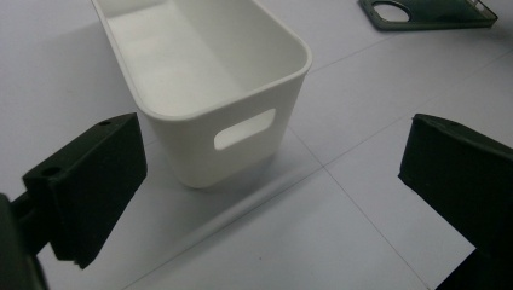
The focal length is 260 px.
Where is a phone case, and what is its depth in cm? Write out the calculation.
Location: (424, 11)
Endpoints: (365, 15), (495, 15)
Size in the image = 495 − 365 = 130 px
Real size ≈ 17.9 cm
Distance from the camera = focal length × real size / size in the image = 260 × 17.9 / 130 = 35.8 cm
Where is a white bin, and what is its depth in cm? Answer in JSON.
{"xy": [206, 79], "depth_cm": 26.0}
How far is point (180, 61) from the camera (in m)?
0.272
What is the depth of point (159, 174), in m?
0.204
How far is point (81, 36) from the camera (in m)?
0.289
